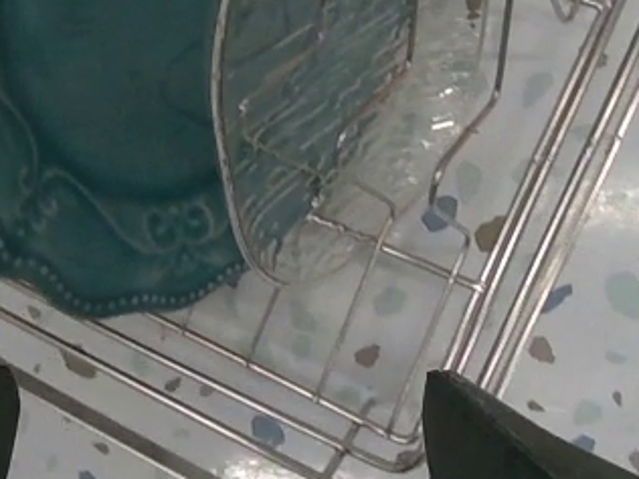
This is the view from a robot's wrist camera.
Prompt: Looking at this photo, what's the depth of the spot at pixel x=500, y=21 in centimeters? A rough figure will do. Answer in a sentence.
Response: The camera is 32 cm from the spot at pixel x=500, y=21.

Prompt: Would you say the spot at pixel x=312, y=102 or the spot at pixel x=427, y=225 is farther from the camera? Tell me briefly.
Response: The spot at pixel x=427, y=225, by depth.

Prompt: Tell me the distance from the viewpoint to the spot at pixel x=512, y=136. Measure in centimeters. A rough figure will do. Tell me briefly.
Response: Depth: 31 cm.

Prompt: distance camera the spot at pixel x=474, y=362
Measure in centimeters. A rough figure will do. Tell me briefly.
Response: 31 cm, roughly.

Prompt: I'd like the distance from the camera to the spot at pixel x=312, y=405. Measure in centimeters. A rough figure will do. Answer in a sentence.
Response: That's 33 cm.

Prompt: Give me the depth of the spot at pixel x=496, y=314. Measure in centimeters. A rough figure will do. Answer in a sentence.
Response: The depth is 31 cm.

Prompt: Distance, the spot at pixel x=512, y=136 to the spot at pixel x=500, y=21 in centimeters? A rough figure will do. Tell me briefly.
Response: Best guess: 5 cm.

